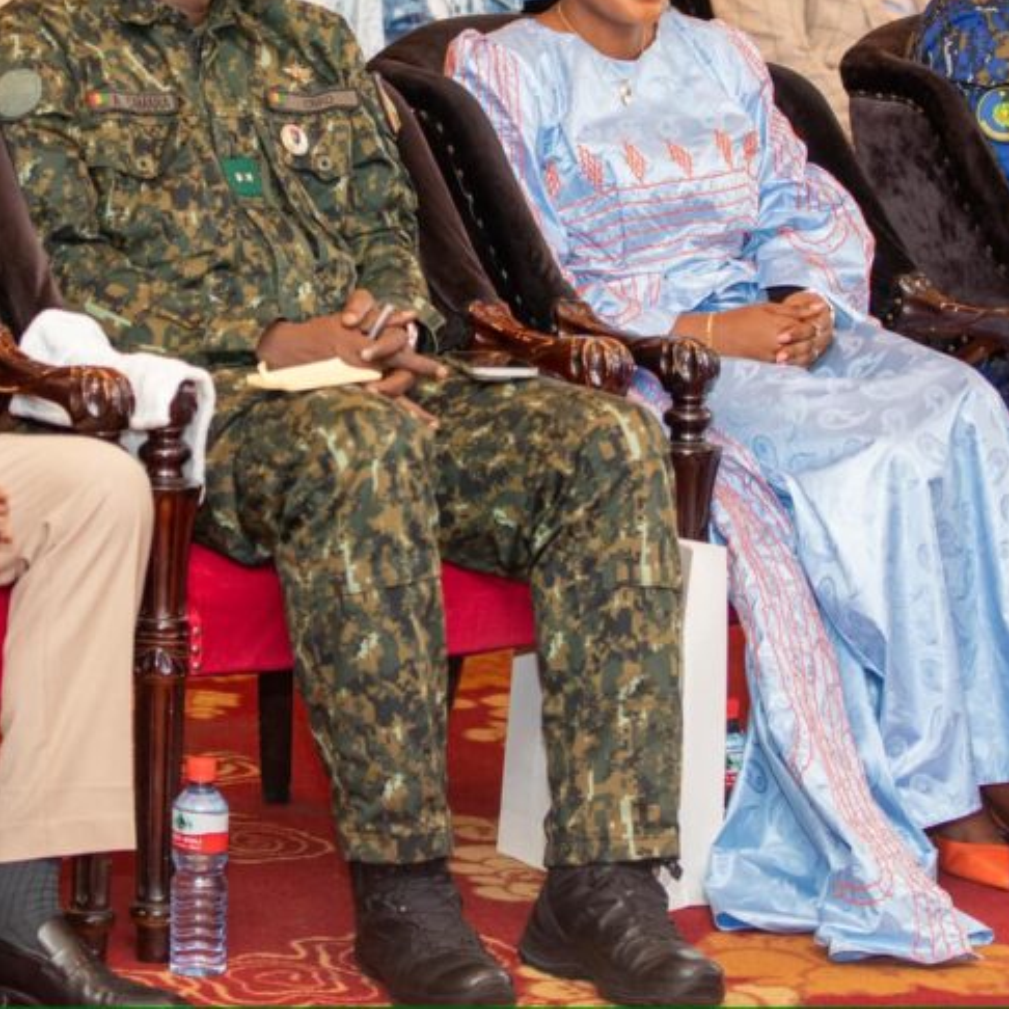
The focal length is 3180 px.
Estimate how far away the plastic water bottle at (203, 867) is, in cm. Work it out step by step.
Edge pixels: (203, 755), (197, 979)
Real span: about 25.9 cm
Span in pixels = sqrt((203 - 197)^2 + (979 - 755)^2) = 224 px
Depth = focal length * real span / span in pixels = 3180 * 25.9 / 224 = 367.7 cm
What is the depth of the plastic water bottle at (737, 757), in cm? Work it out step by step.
Edge pixels: (737, 698), (729, 803)
Real span: about 13.7 cm
Span in pixels = sqrt((737 - 729)^2 + (803 - 698)^2) = 105 px
Depth = focal length * real span / span in pixels = 3180 * 13.7 / 105 = 414.9 cm
